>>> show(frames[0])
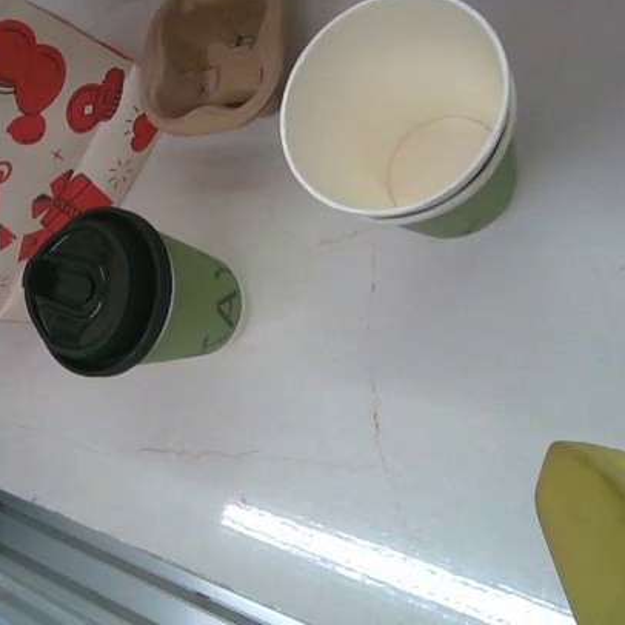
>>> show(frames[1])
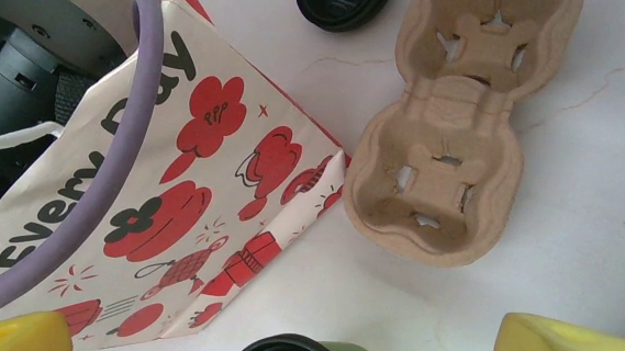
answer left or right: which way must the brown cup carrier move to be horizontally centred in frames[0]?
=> right
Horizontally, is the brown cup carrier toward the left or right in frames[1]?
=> right
